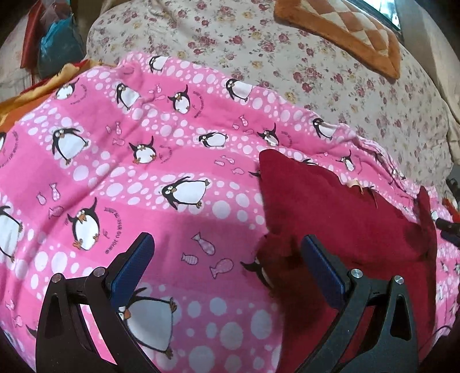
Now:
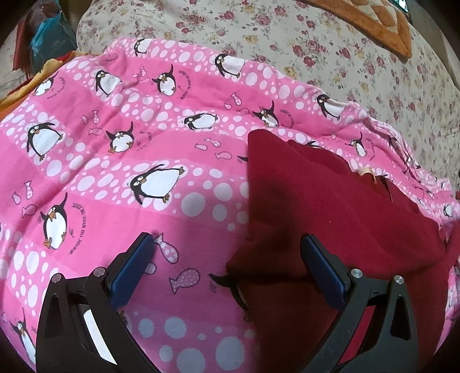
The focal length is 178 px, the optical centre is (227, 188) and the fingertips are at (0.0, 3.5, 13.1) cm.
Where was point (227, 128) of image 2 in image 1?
[236, 146]
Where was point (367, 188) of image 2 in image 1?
[356, 198]
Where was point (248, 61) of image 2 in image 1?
[255, 87]
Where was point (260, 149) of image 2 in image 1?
[271, 166]
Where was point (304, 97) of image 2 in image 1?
[301, 121]
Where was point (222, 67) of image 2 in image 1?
[232, 91]
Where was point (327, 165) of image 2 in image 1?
[324, 178]
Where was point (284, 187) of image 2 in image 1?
[293, 197]
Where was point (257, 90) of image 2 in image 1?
[262, 113]
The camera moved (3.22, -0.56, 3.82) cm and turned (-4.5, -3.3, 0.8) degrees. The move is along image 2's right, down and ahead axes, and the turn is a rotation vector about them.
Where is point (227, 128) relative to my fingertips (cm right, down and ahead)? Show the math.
In image 1: (236, 146)
Lens distortion: small
Corrected for the turn = (236, 146) rotated by (4.5, 3.3, -0.8) degrees = (246, 130)
Disparity in x = 246 - 227 = 19 px
Pixels from centre = 246 - 227 = 19 px
Depth = (focal length · move right - pixels from centre · move ahead) / disparity = (178 · 3.22 - 19 · 3.82) / 19 = (573.16 - 72.58) / 19 = 500.58 / 19 = 26.3 cm
Right of the camera ≈ 0.0 cm
Down from the camera ≈ -9.2 cm
Offset = (right, down, depth) - fingertips = (0.0, -9.2, 26.3) - (0.0, 3.5, 13.1) = (0.0, -12.7, 13.2) cm
Between the fingers? no
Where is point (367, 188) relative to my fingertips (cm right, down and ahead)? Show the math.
In image 1: (356, 198)
Lens distortion: too large to triangulate
Depth ≈ 16.6 cm
Right of the camera ≈ 17.0 cm
Down from the camera ≈ 0.0 cm
Offset = (right, down, depth) - fingertips = (17.0, 0.0, 16.6) - (0.0, 3.5, 13.1) = (17.0, -3.5, 3.5) cm
Between the fingers? no
